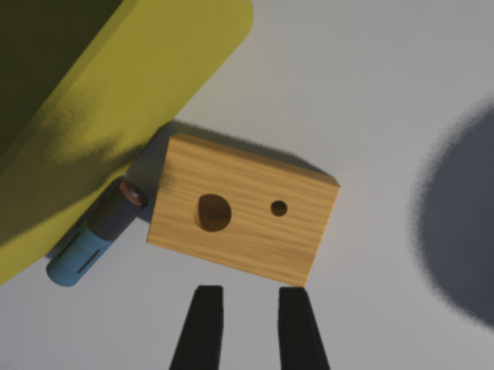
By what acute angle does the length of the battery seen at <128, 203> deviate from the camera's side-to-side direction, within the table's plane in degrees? approximately 47 degrees
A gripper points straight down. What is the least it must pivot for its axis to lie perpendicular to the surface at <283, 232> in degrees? approximately 0 degrees
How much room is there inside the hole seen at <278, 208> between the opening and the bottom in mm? approximately 8 mm
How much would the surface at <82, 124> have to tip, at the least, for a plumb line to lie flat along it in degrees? approximately 0 degrees
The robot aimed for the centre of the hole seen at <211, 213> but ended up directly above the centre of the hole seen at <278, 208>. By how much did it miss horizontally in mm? approximately 25 mm
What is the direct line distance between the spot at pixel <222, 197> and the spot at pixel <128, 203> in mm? approximately 36 mm
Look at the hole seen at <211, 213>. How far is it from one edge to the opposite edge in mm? approximately 15 mm
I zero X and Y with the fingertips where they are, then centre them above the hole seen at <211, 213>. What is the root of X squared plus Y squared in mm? approximately 20 mm
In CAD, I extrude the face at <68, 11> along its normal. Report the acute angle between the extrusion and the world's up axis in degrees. approximately 0 degrees
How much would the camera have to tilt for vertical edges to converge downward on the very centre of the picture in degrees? approximately 15 degrees
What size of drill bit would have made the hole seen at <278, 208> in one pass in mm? approximately 6 mm
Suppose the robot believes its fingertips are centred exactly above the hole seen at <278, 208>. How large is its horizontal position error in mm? approximately 14 mm
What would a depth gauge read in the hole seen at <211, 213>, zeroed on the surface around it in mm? approximately 14 mm
